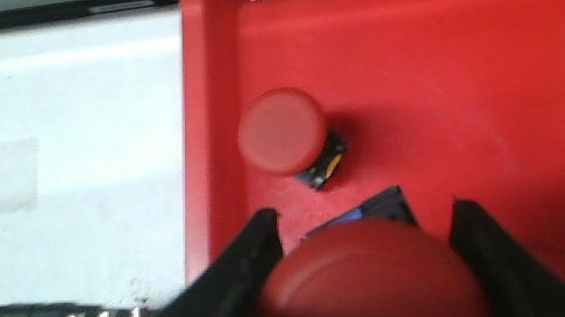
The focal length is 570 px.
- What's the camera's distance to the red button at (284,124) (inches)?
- Its depth is about 10 inches.
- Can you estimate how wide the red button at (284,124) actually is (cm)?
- It measures about 4 centimeters.
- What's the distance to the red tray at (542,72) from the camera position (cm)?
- About 32 centimeters.
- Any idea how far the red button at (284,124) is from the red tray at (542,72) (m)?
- Roughly 0.15 meters.
